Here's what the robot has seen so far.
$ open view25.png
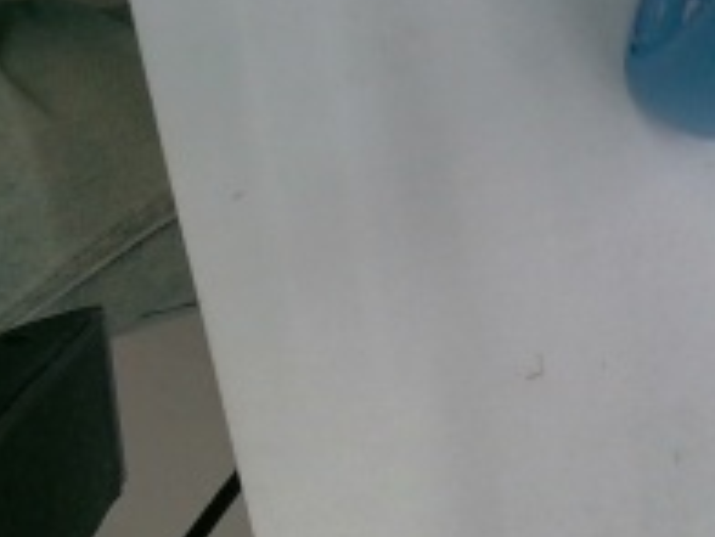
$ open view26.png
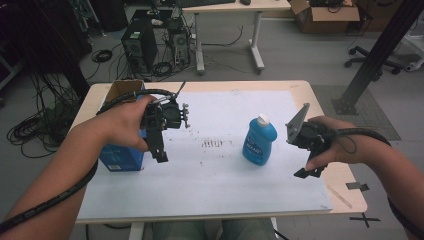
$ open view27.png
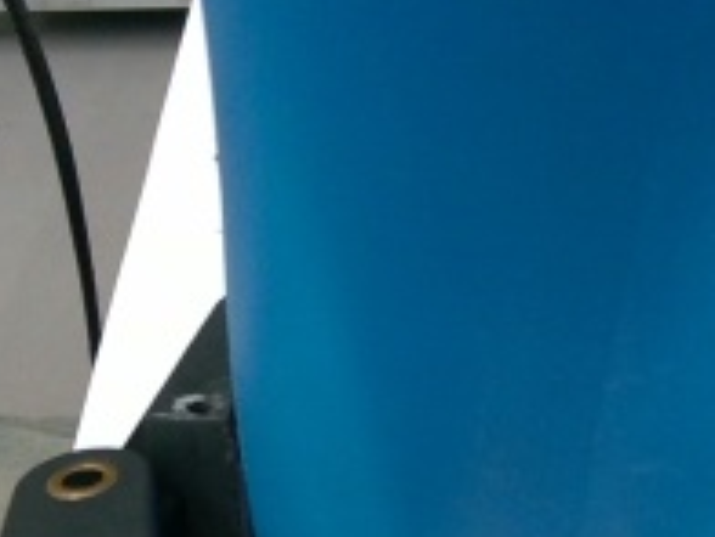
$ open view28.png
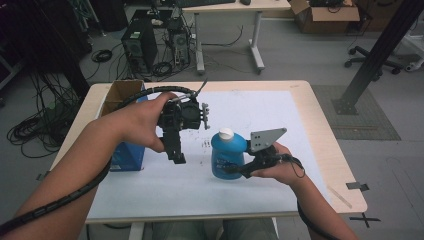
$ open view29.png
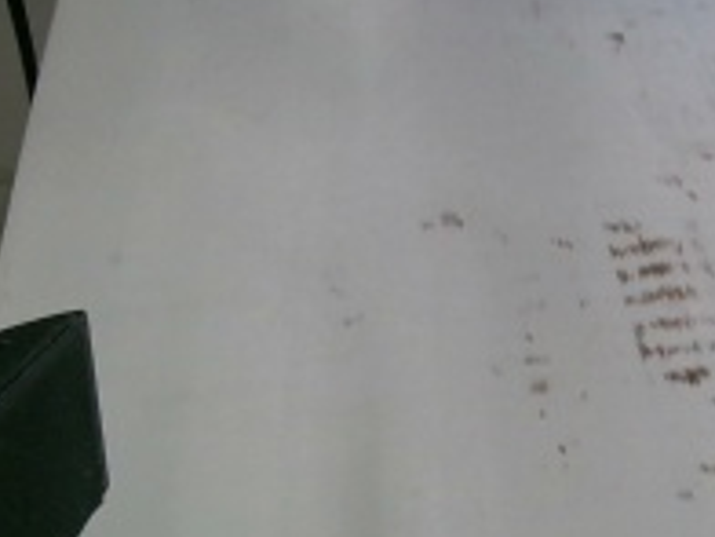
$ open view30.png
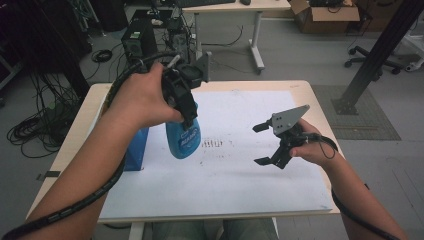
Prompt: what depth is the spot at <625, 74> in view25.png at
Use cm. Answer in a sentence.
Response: The spot at <625, 74> in view25.png sits about 24.0 cm away.

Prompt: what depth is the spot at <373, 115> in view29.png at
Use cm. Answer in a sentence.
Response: It's 33.3 cm away.

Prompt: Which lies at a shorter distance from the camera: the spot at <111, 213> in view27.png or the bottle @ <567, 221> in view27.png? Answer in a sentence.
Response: The bottle @ <567, 221> in view27.png is in front.

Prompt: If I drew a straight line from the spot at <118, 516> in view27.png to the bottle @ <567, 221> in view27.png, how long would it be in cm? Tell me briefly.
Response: About 4.6 cm apart.

